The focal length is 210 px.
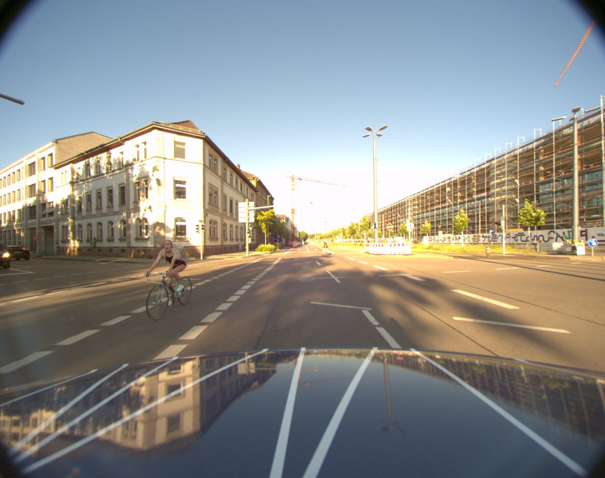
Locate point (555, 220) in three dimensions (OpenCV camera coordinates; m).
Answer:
(45.33, -3.77, 38.25)

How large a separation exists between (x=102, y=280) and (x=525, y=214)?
119 feet

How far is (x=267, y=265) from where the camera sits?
47.2 ft

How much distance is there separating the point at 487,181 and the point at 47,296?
239 ft

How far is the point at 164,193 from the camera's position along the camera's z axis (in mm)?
19586

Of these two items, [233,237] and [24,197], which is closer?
[233,237]

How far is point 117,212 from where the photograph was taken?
897 inches

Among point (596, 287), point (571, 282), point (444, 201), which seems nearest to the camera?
point (596, 287)

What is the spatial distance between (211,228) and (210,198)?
11.0 feet

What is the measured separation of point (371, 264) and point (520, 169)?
5420 cm

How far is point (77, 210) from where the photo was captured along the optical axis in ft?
89.6

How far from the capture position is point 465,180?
65.1 meters

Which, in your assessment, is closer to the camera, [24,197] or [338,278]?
[338,278]

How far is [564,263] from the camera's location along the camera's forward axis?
12.3m

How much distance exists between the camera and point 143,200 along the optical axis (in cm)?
2049

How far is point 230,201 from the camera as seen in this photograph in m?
29.6

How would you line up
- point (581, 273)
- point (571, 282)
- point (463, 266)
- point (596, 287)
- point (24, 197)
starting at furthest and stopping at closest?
point (24, 197) > point (463, 266) > point (581, 273) > point (571, 282) > point (596, 287)

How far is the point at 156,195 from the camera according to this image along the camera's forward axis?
1928 cm

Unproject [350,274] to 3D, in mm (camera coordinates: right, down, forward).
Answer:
(2196, 1532, 9925)

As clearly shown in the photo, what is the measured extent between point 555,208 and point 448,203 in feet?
89.1

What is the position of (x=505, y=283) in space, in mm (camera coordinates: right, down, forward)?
(6956, 1465, 7326)

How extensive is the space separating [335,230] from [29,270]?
57.2 meters
